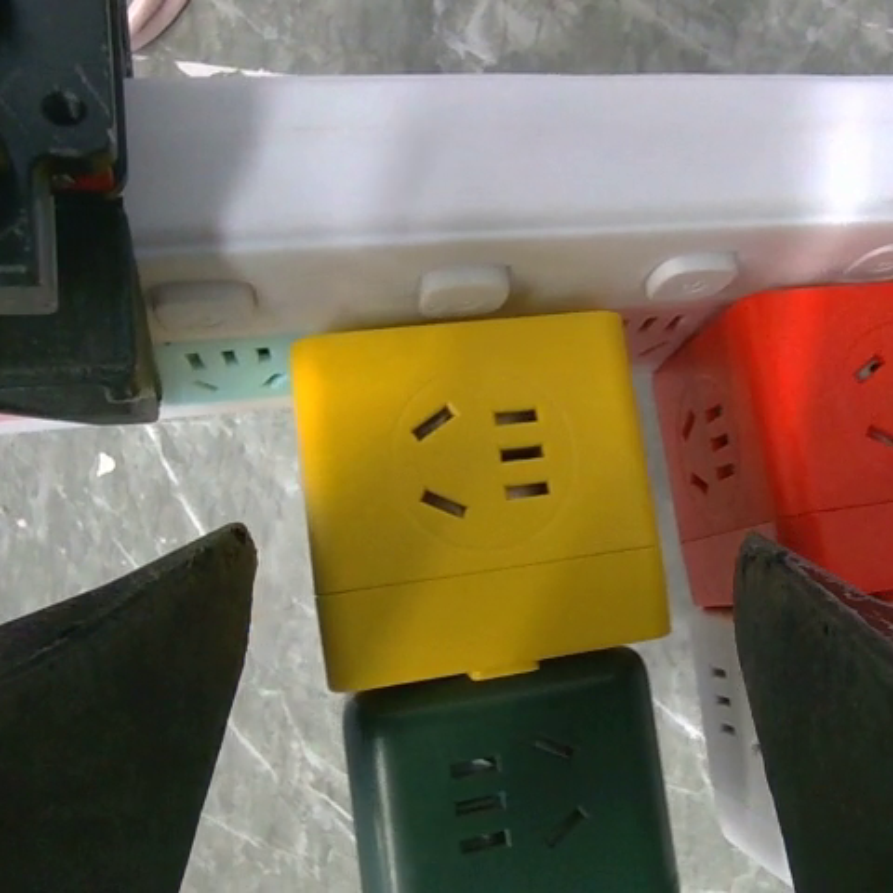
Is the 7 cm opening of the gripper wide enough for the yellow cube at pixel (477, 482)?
Yep.
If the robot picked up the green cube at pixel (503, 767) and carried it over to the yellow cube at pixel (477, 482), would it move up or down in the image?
Up.
